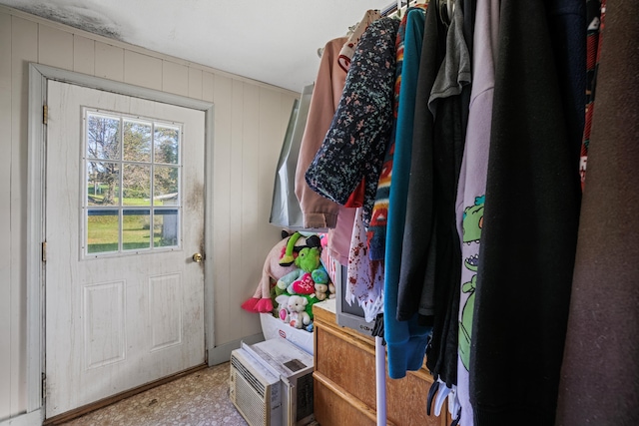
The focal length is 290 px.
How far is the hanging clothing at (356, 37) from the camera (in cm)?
72.4
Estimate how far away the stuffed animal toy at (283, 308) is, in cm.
214.8
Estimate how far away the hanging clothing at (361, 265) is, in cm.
69.7
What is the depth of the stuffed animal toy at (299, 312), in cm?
202.7
